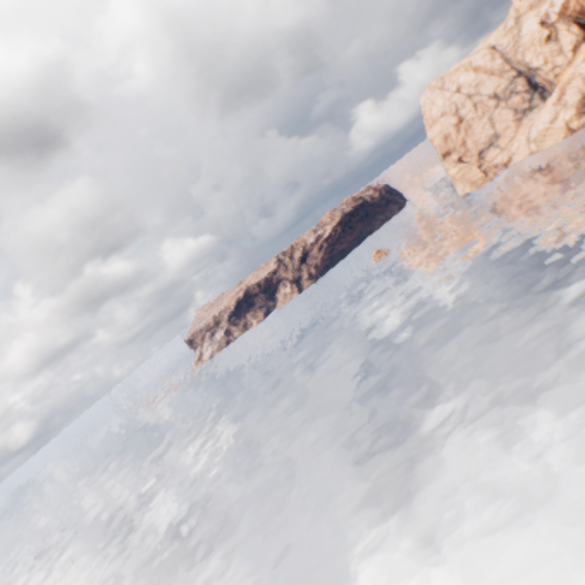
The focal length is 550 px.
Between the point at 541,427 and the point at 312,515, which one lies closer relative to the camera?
the point at 541,427

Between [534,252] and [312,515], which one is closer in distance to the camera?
[312,515]

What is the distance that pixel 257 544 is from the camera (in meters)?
60.0

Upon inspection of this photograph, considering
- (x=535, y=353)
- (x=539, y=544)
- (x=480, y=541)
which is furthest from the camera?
(x=535, y=353)

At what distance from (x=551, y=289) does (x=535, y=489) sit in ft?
101

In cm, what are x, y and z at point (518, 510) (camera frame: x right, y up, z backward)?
(1494, -1459, -4043)

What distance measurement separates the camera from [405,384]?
7003 cm

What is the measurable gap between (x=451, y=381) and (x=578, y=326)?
539 inches

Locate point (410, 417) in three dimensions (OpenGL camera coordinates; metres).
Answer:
(12.14, -13.18, -61.92)

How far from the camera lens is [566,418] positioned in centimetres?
4527

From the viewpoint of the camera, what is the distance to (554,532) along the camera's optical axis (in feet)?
121

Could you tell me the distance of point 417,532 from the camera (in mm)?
45156

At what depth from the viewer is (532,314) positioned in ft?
210

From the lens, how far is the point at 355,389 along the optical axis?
7952cm

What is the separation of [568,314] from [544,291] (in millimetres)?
8250

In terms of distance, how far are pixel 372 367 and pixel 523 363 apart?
2879 centimetres

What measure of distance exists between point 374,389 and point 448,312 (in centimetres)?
1631

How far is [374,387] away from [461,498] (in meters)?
30.7

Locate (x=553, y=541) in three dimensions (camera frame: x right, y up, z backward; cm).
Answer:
(1540, -1489, -3647)

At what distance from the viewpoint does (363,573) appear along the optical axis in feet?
147

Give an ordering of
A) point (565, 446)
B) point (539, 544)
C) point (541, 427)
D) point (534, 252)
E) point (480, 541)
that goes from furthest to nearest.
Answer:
point (534, 252)
point (541, 427)
point (565, 446)
point (480, 541)
point (539, 544)

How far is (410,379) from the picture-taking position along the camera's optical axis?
2766 inches

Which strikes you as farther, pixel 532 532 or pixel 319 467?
pixel 319 467
